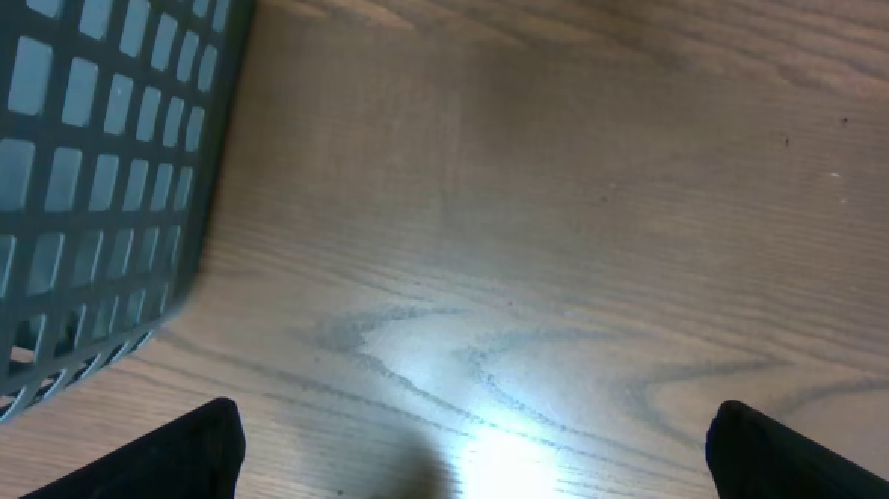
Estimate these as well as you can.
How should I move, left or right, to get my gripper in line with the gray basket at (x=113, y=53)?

Left.

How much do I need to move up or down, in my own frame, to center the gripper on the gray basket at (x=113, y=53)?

Up by 6 centimeters.

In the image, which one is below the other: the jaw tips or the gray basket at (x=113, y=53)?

The jaw tips.

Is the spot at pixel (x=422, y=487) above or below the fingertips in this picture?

Below.

